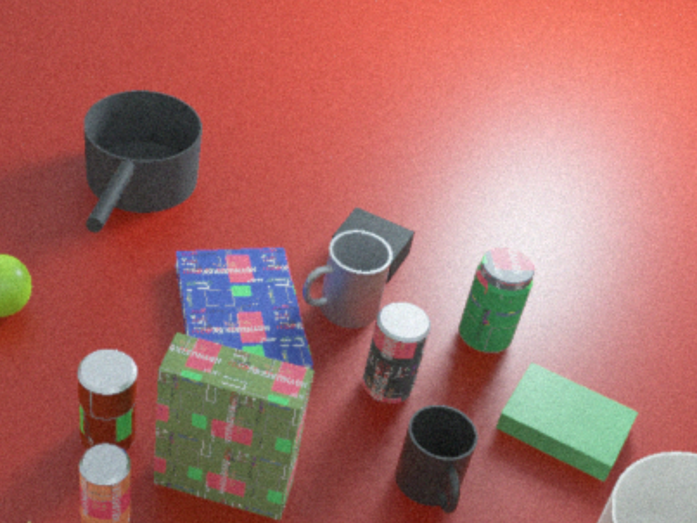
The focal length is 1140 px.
How far back from the lens is the spot at (33, 49)? A rough figure will do. Reply in plain English.

Somewhere near 6 feet.

How far from the camera would you say the can at (104, 497) is? A rough figure will do. Reply in plain English.

Approximately 4 feet.

The book at (242, 302) is how far from the camera? A rough figure will do. Reply in plain English.

Looks like 5 feet.

What's the z-distance of the box at (566, 421) from the camera? A rough figure will do. Reply in plain English.

Somewhere near 5 feet.

How far apart, point to point, are the can at (104, 497) and the box at (566, 421)? A rough figure will do. Reply in plain English.

Somewhere around 2 feet.

